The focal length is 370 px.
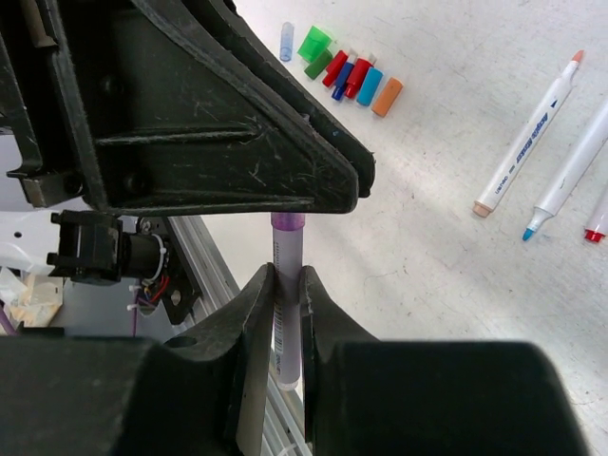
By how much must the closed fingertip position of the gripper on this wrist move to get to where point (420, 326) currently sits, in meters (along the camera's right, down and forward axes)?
(0.091, 0.051, 0.122)

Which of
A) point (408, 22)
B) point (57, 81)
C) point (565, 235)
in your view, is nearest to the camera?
point (57, 81)

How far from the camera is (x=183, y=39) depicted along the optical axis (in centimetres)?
9.8

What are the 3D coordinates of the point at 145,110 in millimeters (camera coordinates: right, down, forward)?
(-50, -39, 116)

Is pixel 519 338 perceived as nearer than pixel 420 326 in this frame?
Yes

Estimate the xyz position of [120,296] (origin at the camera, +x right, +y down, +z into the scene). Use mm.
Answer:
(-313, 108, 628)

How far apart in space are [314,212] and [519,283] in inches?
7.12

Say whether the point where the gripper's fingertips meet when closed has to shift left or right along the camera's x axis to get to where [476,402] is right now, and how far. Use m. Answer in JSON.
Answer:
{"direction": "right", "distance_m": 0.021}

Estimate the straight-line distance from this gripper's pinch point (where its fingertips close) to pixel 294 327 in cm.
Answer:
2.2

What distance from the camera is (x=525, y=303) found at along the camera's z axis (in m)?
0.227

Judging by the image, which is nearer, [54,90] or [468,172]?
[54,90]

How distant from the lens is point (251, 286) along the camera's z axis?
0.120m

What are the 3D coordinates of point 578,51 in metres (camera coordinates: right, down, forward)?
(0.169, -0.112, 0.228)

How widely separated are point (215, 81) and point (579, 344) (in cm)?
23.2

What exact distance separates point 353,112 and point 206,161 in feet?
0.830

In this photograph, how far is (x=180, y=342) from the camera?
2.95 inches

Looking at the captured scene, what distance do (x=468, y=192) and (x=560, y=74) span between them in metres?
0.088

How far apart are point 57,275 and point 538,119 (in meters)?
0.488

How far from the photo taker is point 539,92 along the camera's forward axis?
239 millimetres

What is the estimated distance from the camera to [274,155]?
0.109 meters

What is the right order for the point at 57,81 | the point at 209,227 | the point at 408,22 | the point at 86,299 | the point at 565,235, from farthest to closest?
the point at 86,299, the point at 209,227, the point at 408,22, the point at 565,235, the point at 57,81

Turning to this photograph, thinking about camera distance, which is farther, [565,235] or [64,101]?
[565,235]

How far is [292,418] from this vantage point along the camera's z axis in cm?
34.3

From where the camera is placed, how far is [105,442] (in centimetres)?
3.0

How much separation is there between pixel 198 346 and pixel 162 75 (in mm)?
81

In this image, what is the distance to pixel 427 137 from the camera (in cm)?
28.8

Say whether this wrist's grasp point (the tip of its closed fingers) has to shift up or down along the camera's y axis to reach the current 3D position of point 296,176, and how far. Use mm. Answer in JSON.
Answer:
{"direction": "up", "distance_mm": 33}
